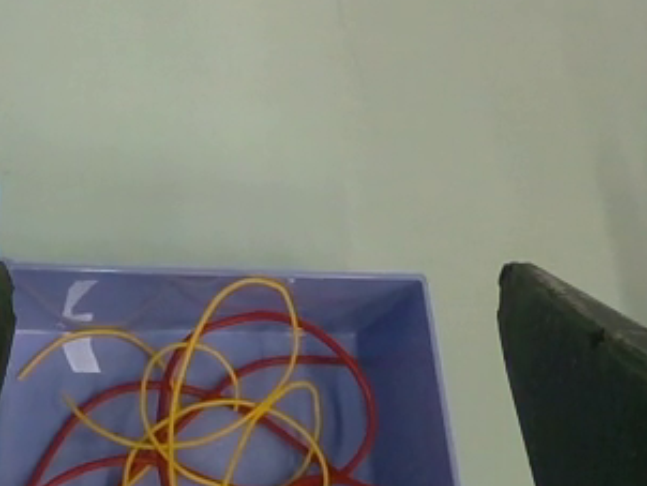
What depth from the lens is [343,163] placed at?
0.44 meters

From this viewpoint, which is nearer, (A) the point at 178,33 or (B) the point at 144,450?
(B) the point at 144,450

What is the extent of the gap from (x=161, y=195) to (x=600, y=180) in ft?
0.86

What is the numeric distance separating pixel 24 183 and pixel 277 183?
12.3cm

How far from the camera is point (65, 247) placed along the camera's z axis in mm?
366

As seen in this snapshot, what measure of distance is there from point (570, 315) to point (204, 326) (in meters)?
0.25

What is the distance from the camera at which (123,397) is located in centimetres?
34.7

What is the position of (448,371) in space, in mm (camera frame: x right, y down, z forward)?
(59, 61, 412)

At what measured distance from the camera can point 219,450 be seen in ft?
1.16

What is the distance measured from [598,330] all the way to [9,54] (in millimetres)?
353

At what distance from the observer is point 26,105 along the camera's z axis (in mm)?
385

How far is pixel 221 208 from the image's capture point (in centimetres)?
40.2

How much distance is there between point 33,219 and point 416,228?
19.2 centimetres

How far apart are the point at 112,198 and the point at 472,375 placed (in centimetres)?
19.3

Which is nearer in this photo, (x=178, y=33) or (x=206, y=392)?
(x=206, y=392)

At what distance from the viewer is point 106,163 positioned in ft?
1.28

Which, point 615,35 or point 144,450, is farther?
point 615,35

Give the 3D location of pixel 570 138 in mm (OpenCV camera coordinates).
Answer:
(146, -63, 505)

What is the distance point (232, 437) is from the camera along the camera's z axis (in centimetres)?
35.8

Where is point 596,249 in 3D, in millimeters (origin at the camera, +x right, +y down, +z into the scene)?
(151, 3, 477)

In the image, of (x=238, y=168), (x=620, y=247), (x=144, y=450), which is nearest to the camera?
(x=144, y=450)

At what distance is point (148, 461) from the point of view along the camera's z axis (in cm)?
33.7

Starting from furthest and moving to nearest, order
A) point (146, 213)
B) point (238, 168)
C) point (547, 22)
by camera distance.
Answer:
point (547, 22) > point (238, 168) > point (146, 213)
